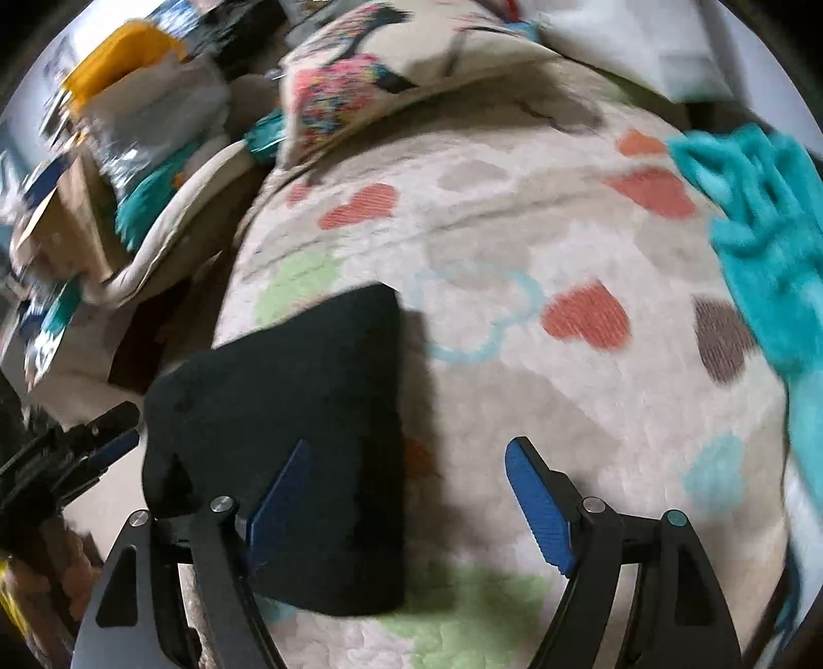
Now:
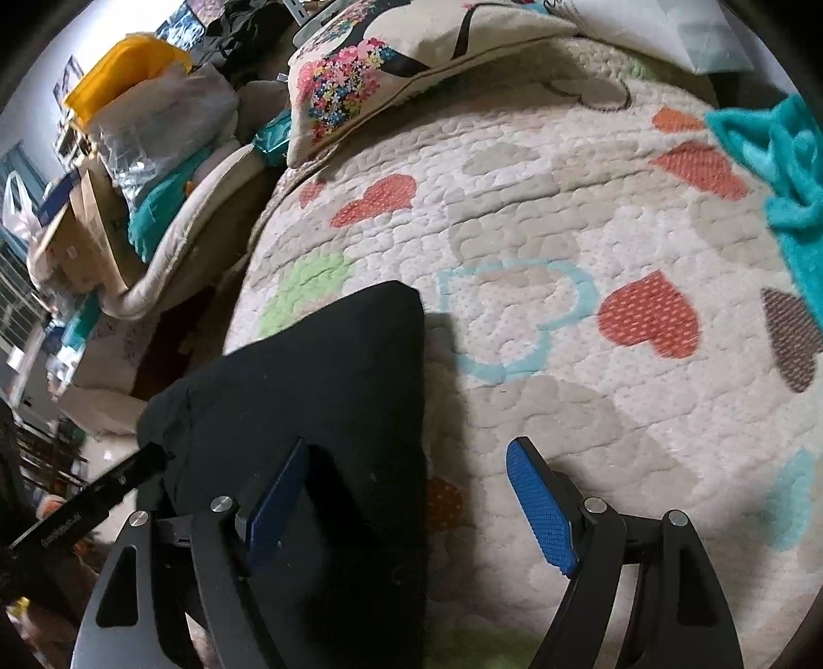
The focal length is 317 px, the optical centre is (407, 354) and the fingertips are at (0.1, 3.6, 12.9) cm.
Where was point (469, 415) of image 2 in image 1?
[436, 388]
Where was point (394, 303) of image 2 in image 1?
[378, 302]
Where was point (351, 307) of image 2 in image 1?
[341, 304]
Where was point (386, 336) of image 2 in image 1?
[372, 327]
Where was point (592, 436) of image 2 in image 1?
[533, 408]
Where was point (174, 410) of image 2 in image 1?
[174, 402]
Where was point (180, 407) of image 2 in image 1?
[180, 399]
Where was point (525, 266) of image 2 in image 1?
[485, 272]
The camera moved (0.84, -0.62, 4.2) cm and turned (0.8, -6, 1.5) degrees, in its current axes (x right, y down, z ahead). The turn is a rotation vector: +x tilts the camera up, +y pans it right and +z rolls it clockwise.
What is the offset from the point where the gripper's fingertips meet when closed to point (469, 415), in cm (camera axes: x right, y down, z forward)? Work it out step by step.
In image 1: (436, 388)
Lens distortion: small
With the camera's turn undone = (436, 388) rotated by (-0.8, 6, -1.5) degrees = (471, 392)
Disparity in y = 392 − 415 = -23 px
Pixels from centre = 392 − 354 = 38 px
Depth = (focal length × move down − pixels from centre × move ahead) / disparity = (317 × (-0.62) − 38 × 4.2) / (-23) = (-196.54 − 159.6) / (-23) = -356.14 / (-23) = 15.5 cm
Right of the camera ≈ 3.2 cm
Down from the camera ≈ 3.0 cm
From the fingertips = (right, down, depth) − fingertips = (3.2, 3.0, 15.5) − (0.1, 3.6, 12.9) = (3.1, -0.6, 2.6) cm
Between the fingers? no
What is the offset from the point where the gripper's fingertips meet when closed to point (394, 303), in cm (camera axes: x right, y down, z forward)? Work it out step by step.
In image 1: (378, 302)
Lens distortion: small
With the camera's turn undone = (378, 302) rotated by (-0.8, 6, -1.5) degrees = (410, 307)
Disparity in x = 410 − 394 = 16 px
Pixels from centre = 410 − 407 = 3 px
Depth = (focal length × move right − pixels from centre × move ahead) / disparity = (317 × 0.84 − 3 × 4.2) / 16 = (266.28 − 12.6) / 16 = 253.68 / 16 = 15.9 cm
Right of the camera = (x − centre x) × depth / focal length = (394 − 407) × 15.9 / 317 = -0.7 cm
Down from the camera = (y − centre y) × depth / focal length = (303 − 354) × 15.9 / 317 = -2.6 cm
From the fingertips = (right, down, depth) − fingertips = (-0.7, -2.6, 15.9) − (0.1, 3.6, 12.9) = (-0.8, -6.2, 3.0) cm
Between the fingers? no
